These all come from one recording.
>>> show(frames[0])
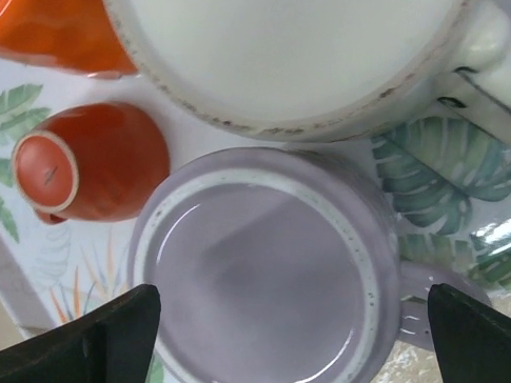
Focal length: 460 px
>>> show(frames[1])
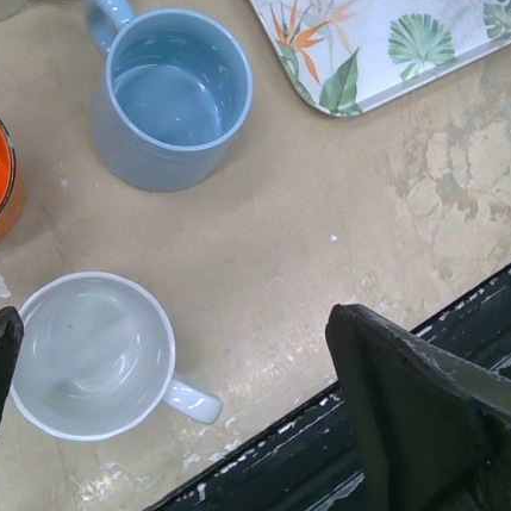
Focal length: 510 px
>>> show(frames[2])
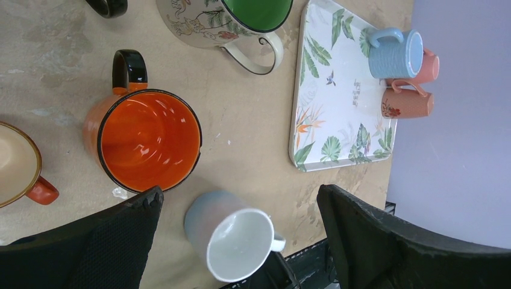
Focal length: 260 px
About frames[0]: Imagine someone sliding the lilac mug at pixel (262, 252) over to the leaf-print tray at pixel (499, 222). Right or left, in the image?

right

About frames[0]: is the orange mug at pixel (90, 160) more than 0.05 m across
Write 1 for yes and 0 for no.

1

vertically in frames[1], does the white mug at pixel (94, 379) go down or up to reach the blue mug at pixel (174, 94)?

up

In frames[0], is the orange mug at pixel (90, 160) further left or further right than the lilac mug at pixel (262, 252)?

left

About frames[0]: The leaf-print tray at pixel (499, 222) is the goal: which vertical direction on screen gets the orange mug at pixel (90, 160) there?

down

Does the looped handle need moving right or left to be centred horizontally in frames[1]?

right

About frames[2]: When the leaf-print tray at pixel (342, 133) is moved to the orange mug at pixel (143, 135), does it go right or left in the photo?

left

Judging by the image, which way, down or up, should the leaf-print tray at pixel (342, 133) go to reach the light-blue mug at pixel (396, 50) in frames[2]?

up

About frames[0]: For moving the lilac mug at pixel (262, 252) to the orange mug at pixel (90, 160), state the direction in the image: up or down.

up

